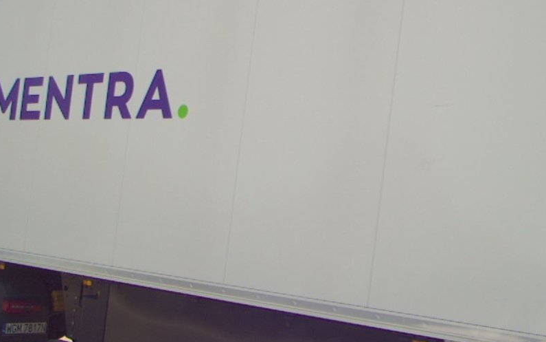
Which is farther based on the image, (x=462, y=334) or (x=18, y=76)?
(x=18, y=76)

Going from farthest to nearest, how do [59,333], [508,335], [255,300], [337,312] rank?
[59,333], [255,300], [337,312], [508,335]

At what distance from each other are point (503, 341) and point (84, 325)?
12.8 feet

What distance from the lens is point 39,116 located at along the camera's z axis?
6.53 metres

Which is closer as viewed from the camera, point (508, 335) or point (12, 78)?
point (508, 335)

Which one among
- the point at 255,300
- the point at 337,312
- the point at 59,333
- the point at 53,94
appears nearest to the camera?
the point at 337,312

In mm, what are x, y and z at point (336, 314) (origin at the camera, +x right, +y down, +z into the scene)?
(421, 908, 4386)

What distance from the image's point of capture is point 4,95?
692 centimetres

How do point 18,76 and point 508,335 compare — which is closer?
point 508,335

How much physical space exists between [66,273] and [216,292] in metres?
1.73

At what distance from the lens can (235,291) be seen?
5.00 meters

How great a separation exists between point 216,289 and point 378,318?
1.34 metres

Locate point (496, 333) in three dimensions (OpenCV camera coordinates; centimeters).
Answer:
(128, 89, 377)

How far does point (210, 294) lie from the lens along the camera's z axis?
5.03 m

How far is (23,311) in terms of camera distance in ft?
21.9

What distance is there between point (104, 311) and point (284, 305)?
2412 millimetres

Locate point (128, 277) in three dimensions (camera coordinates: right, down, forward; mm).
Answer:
(-1187, 847, 5554)

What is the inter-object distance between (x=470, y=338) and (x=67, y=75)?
14.2 ft

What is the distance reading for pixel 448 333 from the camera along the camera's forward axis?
393 cm

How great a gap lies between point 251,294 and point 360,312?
890mm

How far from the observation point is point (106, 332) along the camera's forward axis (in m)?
6.40

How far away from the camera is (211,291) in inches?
198

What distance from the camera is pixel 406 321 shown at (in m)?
4.10
